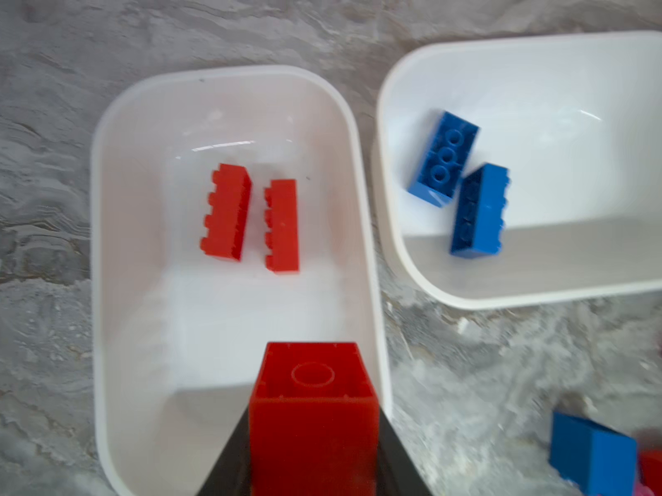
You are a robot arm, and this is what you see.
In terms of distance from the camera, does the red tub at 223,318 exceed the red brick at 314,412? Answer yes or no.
yes
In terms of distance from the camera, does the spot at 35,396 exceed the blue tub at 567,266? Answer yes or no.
no
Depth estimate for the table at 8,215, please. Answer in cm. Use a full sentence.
The table at 8,215 lies at roughly 20.7 cm from the camera.
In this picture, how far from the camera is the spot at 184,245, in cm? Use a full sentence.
From the lens, the spot at 184,245 is about 21.6 cm away.
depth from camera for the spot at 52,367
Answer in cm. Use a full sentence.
The estimated depth of the spot at 52,367 from the camera is 19.5 cm.
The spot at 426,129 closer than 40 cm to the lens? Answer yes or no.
yes
